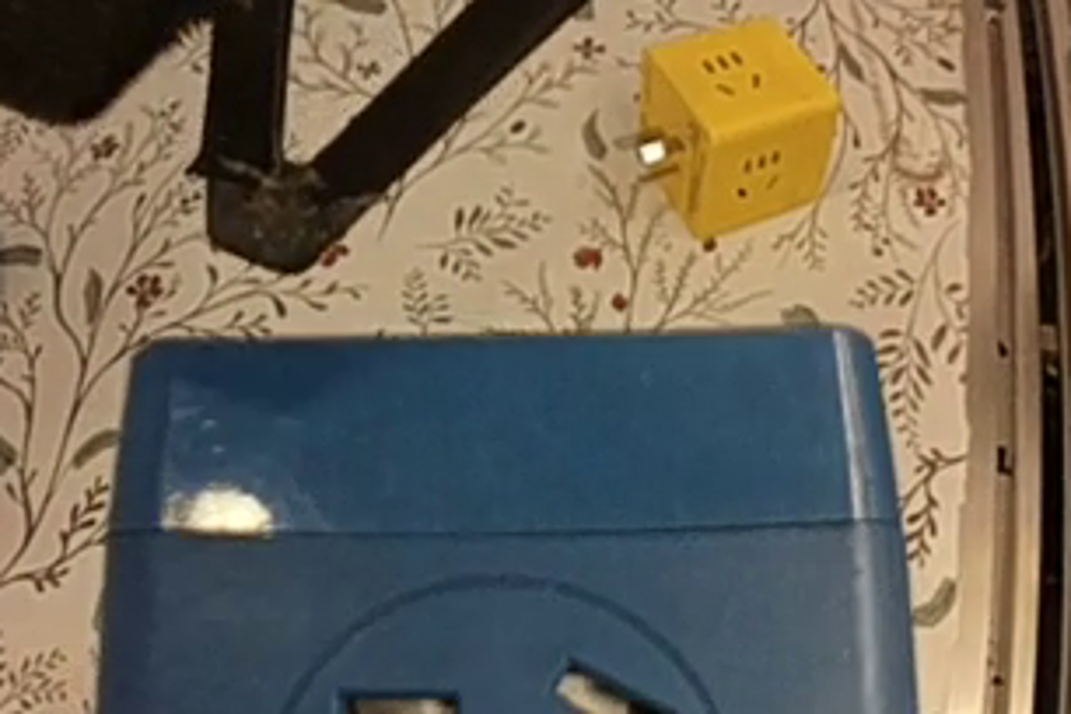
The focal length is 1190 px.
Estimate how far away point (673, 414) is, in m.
0.082
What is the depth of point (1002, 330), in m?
0.458
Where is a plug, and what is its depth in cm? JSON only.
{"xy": [736, 110], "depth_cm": 43.9}
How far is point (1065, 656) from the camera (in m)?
0.355
